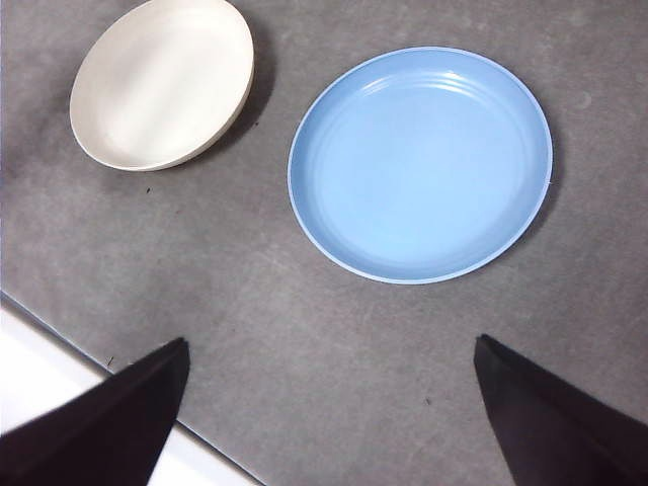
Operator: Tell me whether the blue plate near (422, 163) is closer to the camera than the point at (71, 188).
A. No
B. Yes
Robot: B
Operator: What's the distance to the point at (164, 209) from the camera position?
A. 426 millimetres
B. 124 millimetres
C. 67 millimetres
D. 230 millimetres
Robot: A
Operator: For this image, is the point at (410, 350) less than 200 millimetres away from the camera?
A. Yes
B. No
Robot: B
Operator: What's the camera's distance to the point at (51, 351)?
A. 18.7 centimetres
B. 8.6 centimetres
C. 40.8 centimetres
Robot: C
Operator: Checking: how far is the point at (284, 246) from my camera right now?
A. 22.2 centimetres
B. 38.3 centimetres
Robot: B
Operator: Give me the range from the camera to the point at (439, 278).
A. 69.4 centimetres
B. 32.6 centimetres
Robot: B
